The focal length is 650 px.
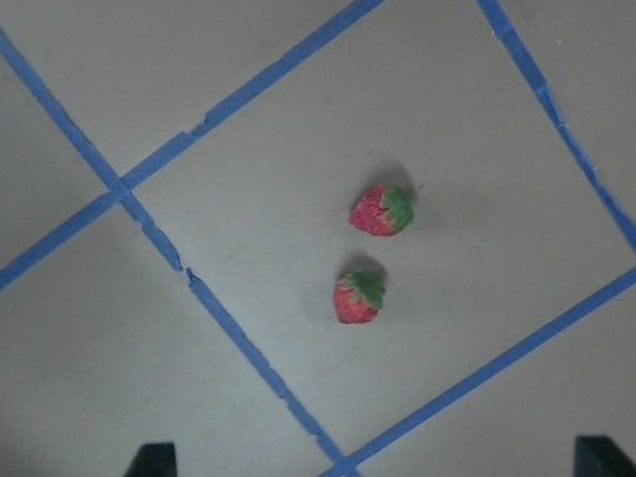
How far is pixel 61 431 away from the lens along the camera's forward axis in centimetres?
43.9

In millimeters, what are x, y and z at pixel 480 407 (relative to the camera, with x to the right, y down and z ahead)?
(109, 113, 439)

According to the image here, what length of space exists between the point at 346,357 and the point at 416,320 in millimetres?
52

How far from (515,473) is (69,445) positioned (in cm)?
30.4

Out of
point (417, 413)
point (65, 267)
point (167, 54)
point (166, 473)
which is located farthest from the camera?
point (417, 413)

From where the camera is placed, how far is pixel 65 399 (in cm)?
43.3

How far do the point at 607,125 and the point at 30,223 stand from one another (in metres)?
0.359

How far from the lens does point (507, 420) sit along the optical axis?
44.2 centimetres

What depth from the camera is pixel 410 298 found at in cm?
42.0

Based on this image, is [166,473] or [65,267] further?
[65,267]

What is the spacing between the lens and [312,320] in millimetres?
423

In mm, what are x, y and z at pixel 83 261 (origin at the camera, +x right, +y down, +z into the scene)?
(-147, 14, 410)

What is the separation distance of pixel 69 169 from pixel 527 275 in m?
0.293

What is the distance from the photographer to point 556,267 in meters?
0.416

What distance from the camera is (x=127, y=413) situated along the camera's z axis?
43.6 cm

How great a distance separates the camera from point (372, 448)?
446 mm

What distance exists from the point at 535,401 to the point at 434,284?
109mm

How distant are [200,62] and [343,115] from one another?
9.0 cm

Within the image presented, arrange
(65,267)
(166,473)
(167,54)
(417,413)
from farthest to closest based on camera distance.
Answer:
(417,413) → (65,267) → (167,54) → (166,473)

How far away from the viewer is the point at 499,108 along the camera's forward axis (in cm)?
39.0

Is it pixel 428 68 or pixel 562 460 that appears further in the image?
pixel 562 460

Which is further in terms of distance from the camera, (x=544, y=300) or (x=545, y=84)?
(x=544, y=300)

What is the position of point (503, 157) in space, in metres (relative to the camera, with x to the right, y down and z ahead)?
(0.113, -0.049, 0.397)
